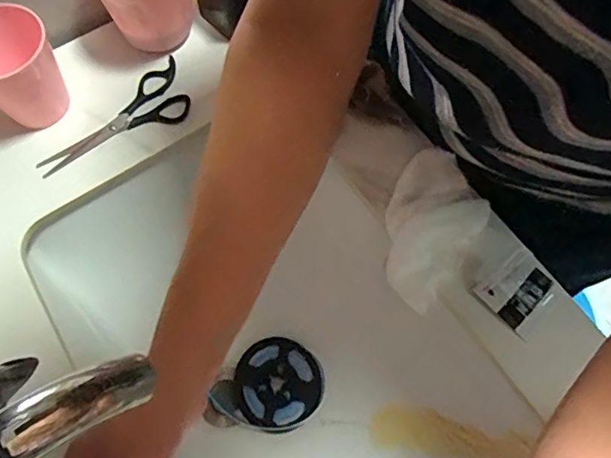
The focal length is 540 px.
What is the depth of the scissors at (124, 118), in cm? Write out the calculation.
Edge pixels: (36, 168), (176, 64)
Real span across the view: about 18.6 cm
Span in pixels = sqrt((176 - 36)^2 + (168 - 64)^2) = 174 px
Distance from the camera = focal length * real span / span in pixels = 540 * 18.6 / 174 = 57.7 cm
